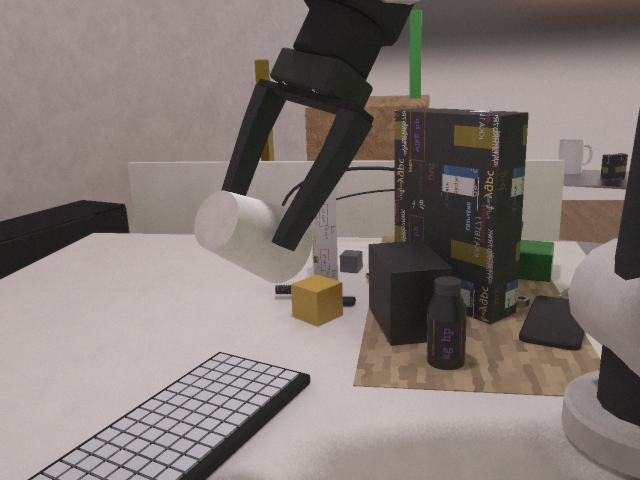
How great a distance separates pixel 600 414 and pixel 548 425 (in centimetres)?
6.1

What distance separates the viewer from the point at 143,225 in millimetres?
1554

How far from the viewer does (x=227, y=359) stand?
0.704 metres

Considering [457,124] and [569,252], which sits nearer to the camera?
[457,124]

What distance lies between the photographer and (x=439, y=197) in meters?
0.828

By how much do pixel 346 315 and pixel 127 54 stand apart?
294.4 centimetres

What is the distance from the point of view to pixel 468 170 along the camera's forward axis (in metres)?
0.779

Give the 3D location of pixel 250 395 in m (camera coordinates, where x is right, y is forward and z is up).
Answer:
(-0.073, 0.622, -0.164)

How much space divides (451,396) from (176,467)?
0.969 ft

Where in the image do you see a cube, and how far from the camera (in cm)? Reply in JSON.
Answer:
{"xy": [317, 300], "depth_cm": 80.8}

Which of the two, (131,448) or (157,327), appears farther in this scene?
(157,327)

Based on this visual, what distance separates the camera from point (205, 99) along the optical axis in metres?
3.968

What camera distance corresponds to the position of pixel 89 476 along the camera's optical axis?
506 millimetres

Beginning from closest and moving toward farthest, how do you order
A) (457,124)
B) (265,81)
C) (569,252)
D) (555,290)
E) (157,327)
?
(265,81)
(457,124)
(157,327)
(555,290)
(569,252)

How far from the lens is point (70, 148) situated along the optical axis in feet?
9.980

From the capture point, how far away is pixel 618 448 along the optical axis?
501 millimetres

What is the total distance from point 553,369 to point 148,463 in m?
0.453

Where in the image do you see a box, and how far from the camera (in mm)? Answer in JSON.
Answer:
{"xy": [465, 197], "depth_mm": 792}

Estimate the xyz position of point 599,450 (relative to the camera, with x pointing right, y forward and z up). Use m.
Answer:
(0.244, 0.515, -0.184)
